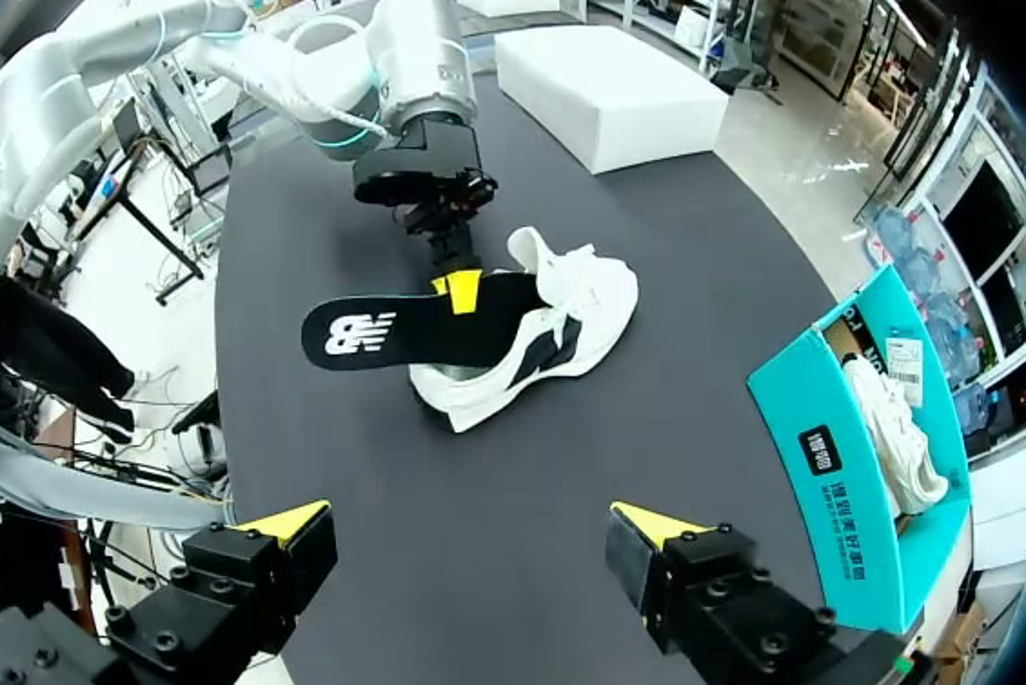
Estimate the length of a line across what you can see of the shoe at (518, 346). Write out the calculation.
Actual size ≈ 25.0 cm
Endpoints: (454, 430), (593, 251)
Apparent size = sqrt((593 - 454)^2 + (430 - 251)^2) = 227 px
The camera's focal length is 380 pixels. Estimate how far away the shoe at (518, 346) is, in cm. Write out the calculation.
Depth = focal length * actual size / apparent size = 380 * 25.0 / 227 = 41.9 cm
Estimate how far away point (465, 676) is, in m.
0.322
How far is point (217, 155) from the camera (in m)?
1.340
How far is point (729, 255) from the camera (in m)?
0.471
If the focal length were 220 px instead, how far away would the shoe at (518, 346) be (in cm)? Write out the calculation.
Depth = focal length * actual size / apparent size = 220 * 25.0 / 227 = 24.2 cm
